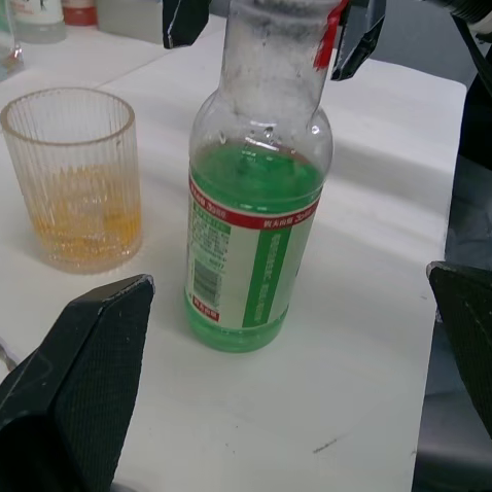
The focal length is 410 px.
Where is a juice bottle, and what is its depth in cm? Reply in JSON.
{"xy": [261, 134], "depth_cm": 16.1}
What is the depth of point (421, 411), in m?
0.216
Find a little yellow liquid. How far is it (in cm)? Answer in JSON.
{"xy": [248, 178], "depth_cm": 16.5}
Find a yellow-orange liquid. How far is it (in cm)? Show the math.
Location: (85, 208)
Edges: (33, 224), (140, 215)
Size in pixels = √((140 - 33)² + (224 - 215)²) = 107 px
Actual size ≈ 6.3 cm
Distance from the camera = focal length × actual size / size in pixels = 410 × 6.3 / 107 = 24.1 cm
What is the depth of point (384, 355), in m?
0.239
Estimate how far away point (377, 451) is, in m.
0.198
